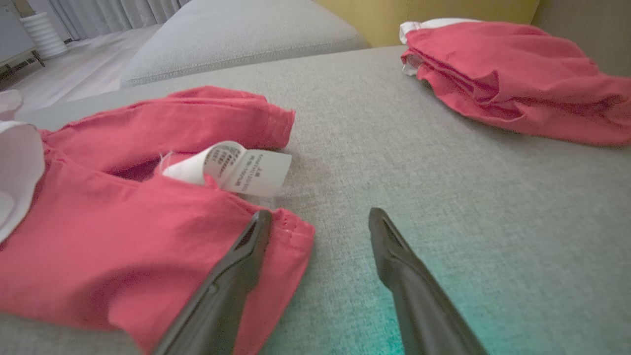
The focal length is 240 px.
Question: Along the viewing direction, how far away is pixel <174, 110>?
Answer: 13.3cm.

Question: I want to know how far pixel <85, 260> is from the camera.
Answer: 8.7cm.

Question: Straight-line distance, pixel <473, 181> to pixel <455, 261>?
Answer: 5.6cm.

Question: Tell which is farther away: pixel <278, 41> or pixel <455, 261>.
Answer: Pixel <278, 41>.

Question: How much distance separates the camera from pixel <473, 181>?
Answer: 14.0cm.

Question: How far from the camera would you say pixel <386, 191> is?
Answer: 13.8cm.

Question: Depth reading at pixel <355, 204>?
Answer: 13.3cm.

